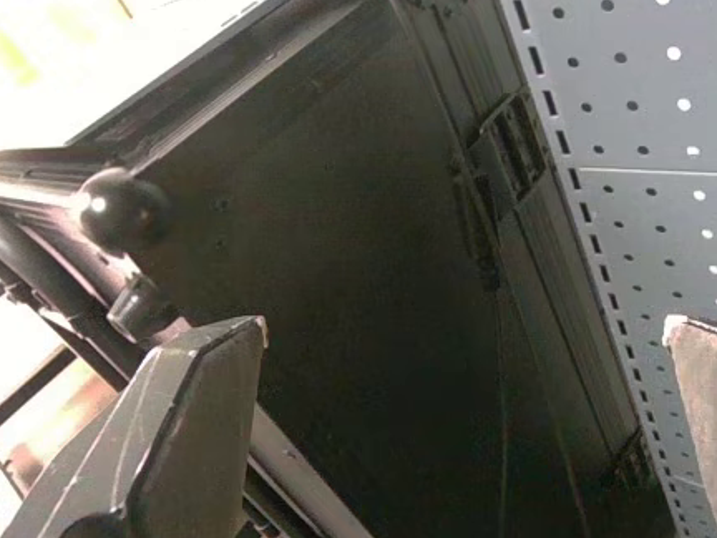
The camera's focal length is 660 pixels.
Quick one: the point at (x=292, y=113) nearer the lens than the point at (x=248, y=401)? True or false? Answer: false
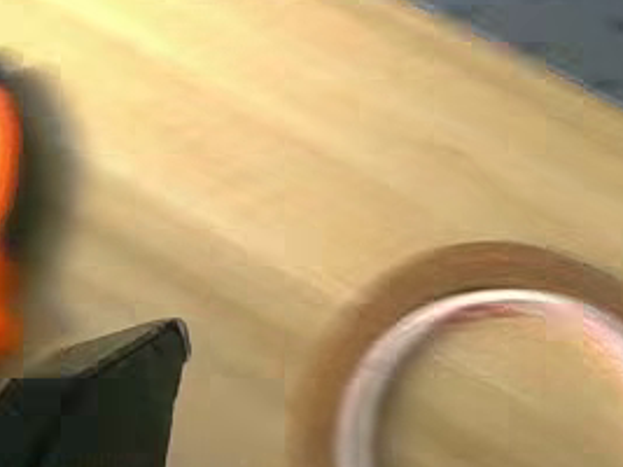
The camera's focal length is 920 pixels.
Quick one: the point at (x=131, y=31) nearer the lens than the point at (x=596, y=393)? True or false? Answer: false
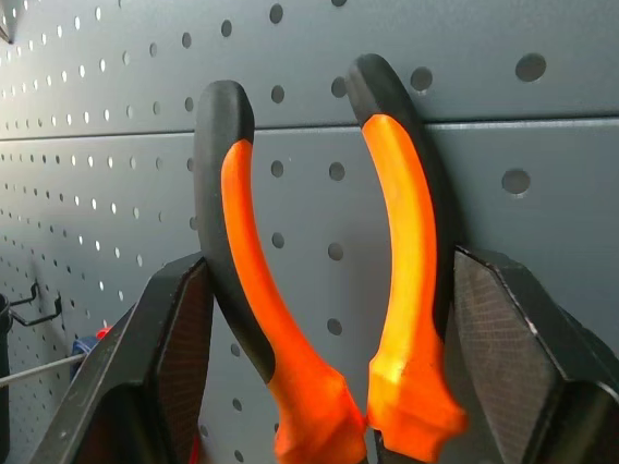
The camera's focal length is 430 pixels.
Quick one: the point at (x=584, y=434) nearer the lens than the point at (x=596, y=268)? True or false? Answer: true
